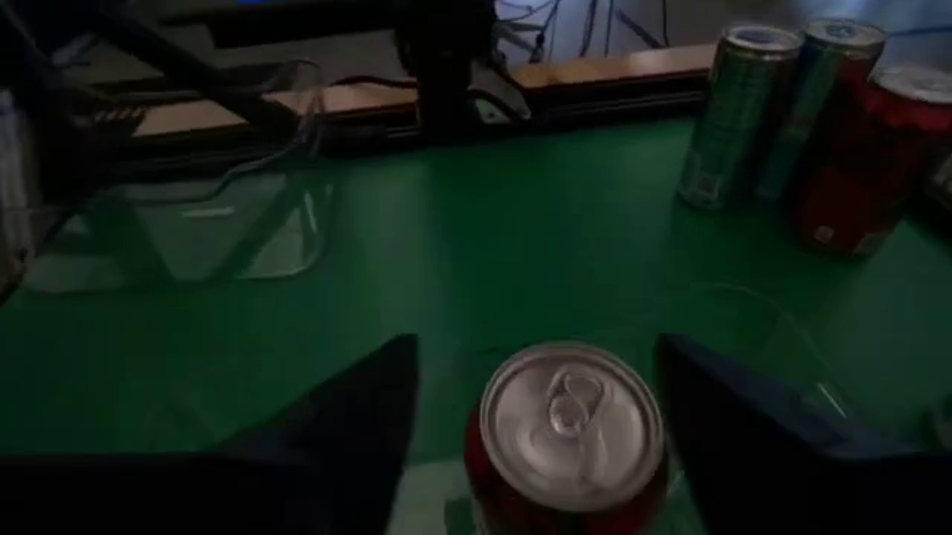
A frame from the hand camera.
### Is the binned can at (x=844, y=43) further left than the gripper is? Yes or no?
no

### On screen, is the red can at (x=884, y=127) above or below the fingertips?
above

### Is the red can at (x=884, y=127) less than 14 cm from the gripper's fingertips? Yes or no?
no

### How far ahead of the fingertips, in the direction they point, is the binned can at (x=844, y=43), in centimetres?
25.4

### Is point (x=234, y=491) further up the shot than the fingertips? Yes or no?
no

